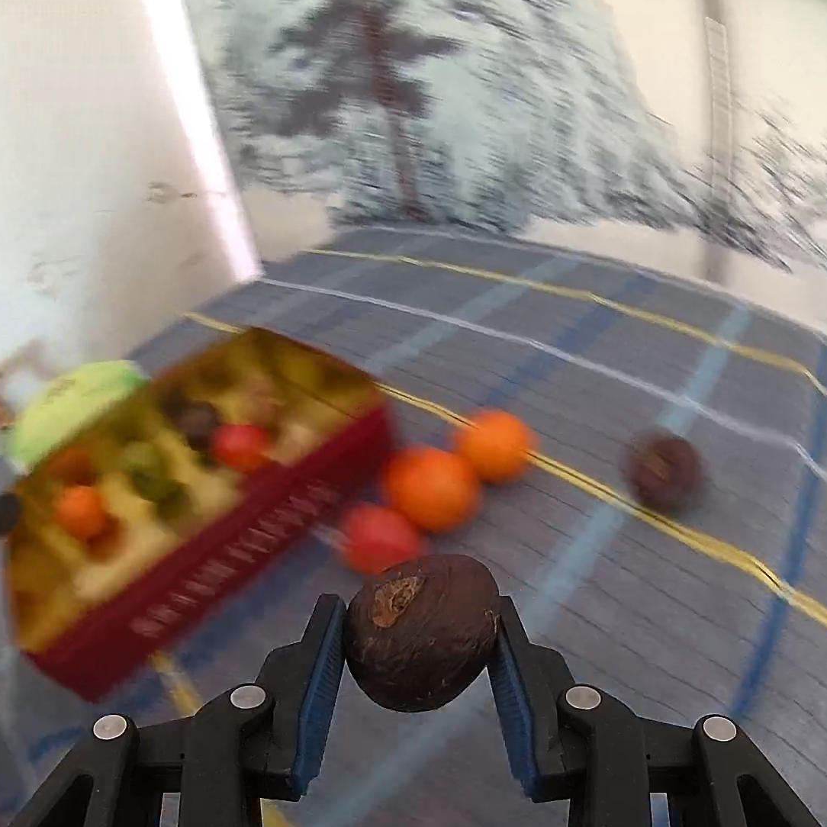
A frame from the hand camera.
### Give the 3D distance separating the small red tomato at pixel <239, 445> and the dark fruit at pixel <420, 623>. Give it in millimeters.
I get 211 millimeters.

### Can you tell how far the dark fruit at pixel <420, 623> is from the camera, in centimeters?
Roughly 9.9 centimeters from the viewpoint.

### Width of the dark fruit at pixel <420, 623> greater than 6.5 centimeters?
nope

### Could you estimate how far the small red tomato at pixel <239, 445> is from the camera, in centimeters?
27.3 centimeters.

